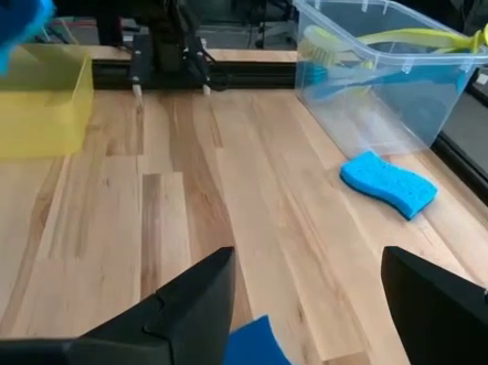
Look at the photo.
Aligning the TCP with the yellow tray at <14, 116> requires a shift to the left.
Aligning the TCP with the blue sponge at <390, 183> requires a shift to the right.
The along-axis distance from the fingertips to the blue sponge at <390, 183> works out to 12.3 inches.
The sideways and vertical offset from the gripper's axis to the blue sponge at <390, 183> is 4.7 inches to the right and 3.1 inches down.
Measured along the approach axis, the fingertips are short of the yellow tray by 11.3 inches.
